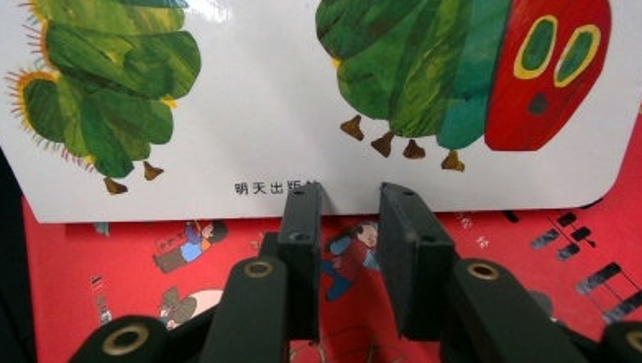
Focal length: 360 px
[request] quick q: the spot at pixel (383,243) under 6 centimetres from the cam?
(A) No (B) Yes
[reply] A
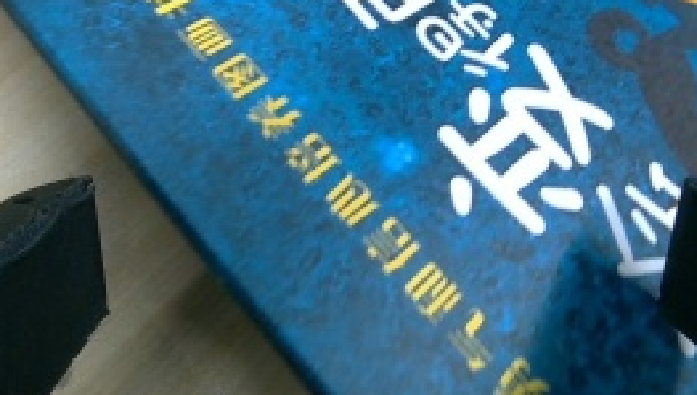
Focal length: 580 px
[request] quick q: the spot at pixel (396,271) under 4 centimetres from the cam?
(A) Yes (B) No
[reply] B
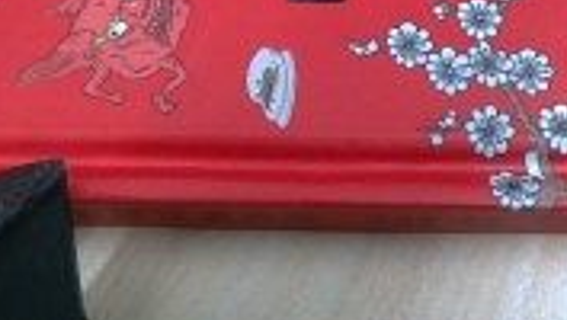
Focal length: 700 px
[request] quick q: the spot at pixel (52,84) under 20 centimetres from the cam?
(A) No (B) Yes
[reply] B
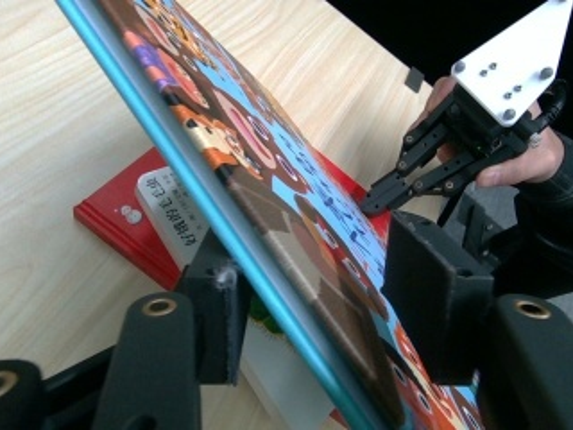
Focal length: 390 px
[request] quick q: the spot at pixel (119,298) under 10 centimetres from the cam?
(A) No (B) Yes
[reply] A
